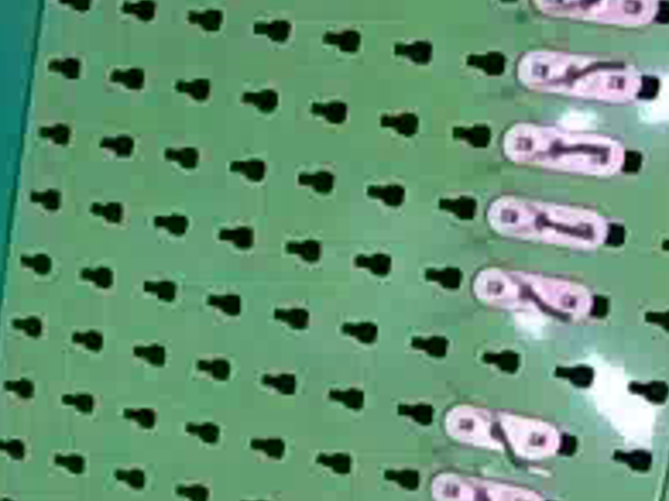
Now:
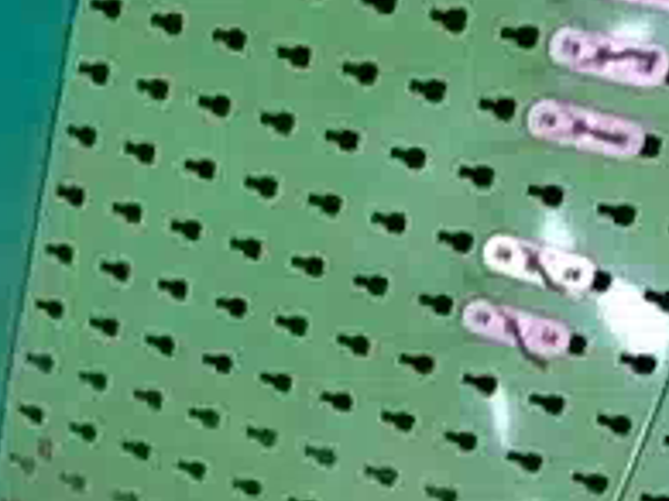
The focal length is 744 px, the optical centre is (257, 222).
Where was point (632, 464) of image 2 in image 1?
out of view
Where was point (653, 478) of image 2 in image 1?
out of view
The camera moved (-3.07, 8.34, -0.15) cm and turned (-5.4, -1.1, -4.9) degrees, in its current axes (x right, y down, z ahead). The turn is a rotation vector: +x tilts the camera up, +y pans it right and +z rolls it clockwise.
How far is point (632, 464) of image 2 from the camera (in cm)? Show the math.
Match in image 1: out of view, so can't triangulate
Estimated depth: about 55.7 cm
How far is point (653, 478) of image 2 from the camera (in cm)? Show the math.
Match in image 1: out of view, so can't triangulate
Estimated depth: about 55.5 cm
